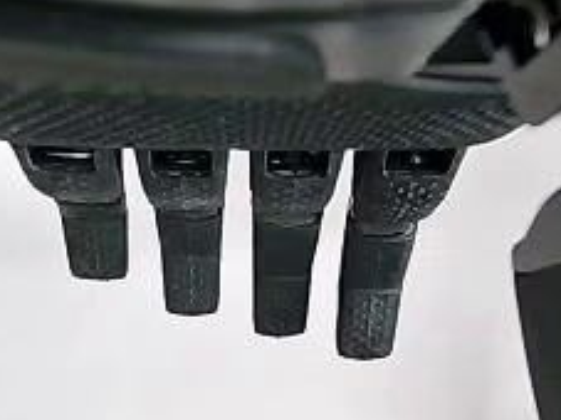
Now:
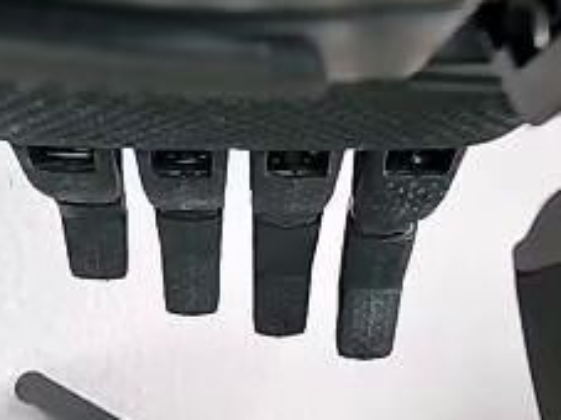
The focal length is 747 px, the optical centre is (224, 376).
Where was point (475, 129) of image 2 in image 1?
on the gripper
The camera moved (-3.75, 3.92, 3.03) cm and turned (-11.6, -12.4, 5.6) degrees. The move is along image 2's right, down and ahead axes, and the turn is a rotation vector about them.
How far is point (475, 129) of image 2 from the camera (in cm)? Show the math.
Same point in image 1: it moves with the camera, so can't triangulate
Estimated depth ≈ 8.6 cm
